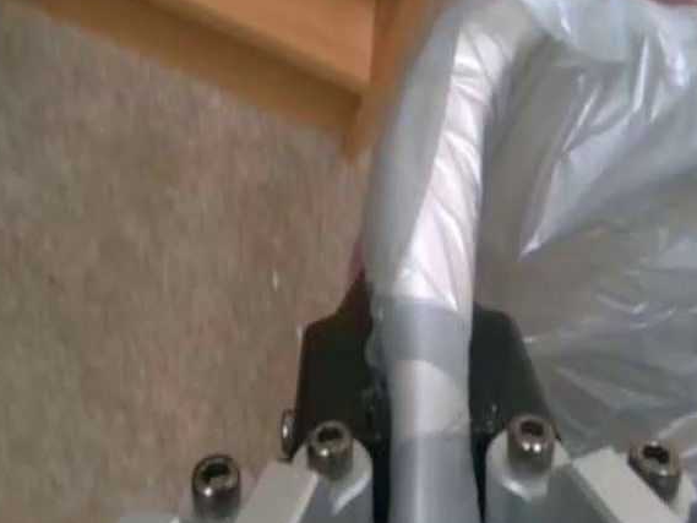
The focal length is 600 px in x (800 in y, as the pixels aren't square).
| depth at the point at (365,44) | 51 cm |
| sensor-to-point at (238,442) distance | 41 cm |
| direct distance the point at (26,74)–the point at (140,376) | 21 cm |
| the point at (126,17) z distance from camera | 48 cm |
| the point at (26,74) camera range | 46 cm |
| farther from lens, the point at (76,368) or the point at (146,5) | the point at (146,5) |
| direct distance the point at (238,442)–the point at (146,5) | 27 cm |
